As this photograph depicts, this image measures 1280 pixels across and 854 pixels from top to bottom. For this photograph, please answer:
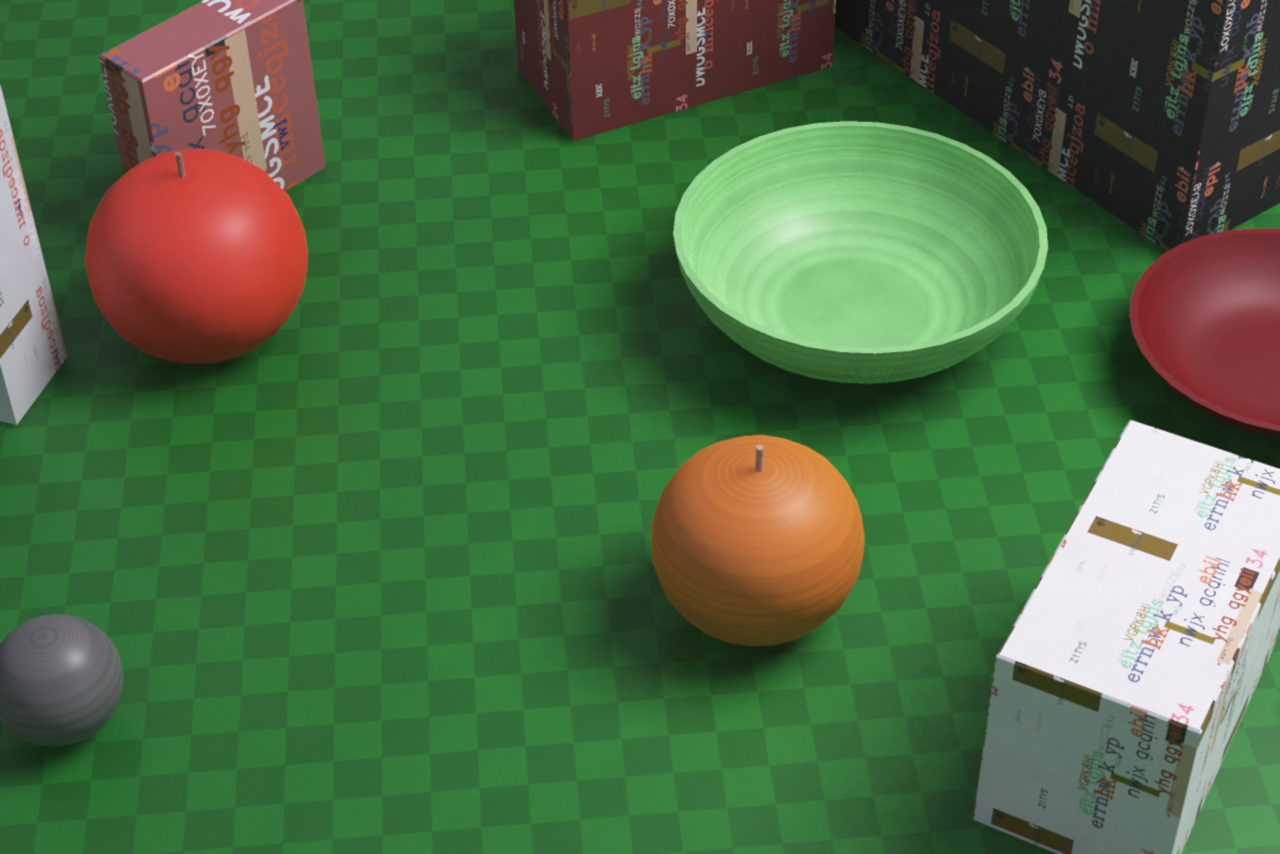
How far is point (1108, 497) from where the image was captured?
0.718m

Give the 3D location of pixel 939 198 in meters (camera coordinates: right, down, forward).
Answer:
(0.121, -0.093, 0.927)

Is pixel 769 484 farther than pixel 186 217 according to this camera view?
No

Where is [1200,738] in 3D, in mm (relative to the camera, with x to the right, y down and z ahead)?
(160, 89, 653)

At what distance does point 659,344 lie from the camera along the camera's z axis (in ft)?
2.940

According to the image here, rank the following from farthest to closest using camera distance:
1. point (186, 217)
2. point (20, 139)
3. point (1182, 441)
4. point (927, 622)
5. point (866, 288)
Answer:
point (20, 139), point (866, 288), point (186, 217), point (927, 622), point (1182, 441)

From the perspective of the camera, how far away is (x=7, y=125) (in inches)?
32.18

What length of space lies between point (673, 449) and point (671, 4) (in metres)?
0.222

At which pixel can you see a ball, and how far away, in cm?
[58, 680], 72.5 cm

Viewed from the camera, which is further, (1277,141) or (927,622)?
(1277,141)

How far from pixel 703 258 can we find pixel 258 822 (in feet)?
0.971

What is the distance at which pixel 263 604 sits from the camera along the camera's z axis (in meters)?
0.798

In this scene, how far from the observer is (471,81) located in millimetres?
1029

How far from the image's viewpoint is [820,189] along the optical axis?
0.936 m

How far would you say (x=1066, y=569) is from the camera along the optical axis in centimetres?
69.6

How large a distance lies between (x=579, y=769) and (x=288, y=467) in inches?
7.11

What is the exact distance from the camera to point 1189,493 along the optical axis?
0.719 metres

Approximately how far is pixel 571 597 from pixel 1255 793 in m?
0.238
